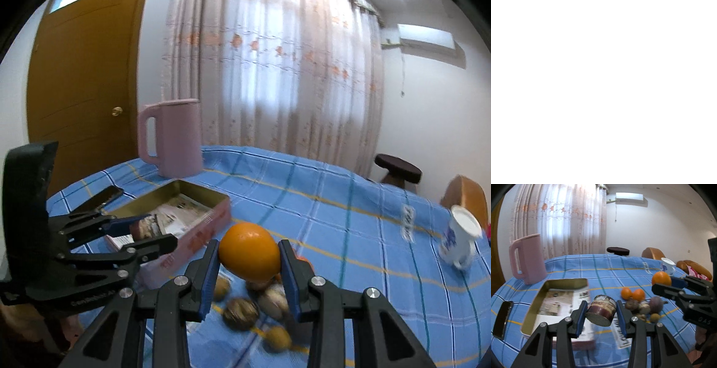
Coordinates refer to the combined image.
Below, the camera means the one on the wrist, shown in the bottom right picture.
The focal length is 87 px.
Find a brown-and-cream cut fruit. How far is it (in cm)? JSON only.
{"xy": [601, 310], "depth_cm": 9.3}
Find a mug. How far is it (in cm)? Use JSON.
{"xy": [666, 265], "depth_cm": 40.1}
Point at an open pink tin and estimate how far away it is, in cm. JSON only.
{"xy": [581, 342], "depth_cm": 10.5}
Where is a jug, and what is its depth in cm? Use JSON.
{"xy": [529, 259], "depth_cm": 25.6}
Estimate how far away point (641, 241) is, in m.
2.152
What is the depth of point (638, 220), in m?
1.879
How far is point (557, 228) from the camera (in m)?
0.937
